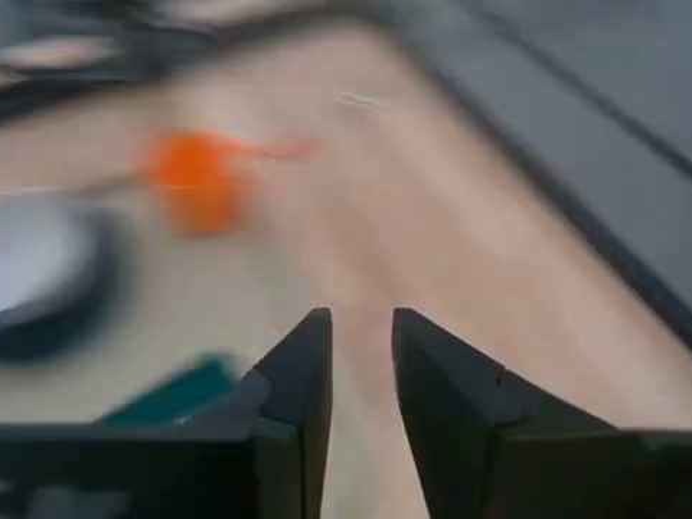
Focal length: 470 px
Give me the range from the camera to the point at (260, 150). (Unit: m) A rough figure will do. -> 0.59 m
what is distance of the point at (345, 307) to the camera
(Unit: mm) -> 465 mm
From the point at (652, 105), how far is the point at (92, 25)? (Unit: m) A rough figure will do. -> 2.12 m
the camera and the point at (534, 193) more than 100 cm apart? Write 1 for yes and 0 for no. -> 0
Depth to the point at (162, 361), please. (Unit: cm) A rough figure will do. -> 43 cm
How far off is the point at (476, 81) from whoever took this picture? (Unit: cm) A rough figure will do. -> 207 cm
